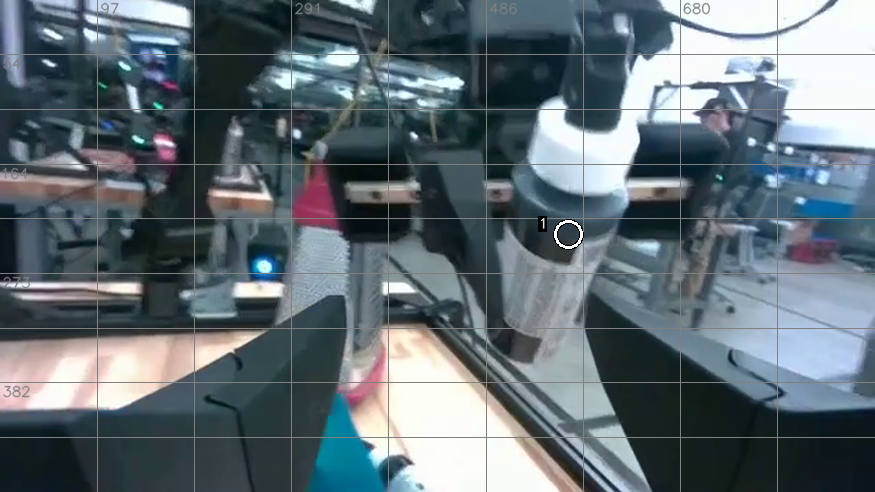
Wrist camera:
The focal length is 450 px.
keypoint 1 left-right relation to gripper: right
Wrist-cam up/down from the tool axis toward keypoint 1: up
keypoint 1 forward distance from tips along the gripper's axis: 0.022 m
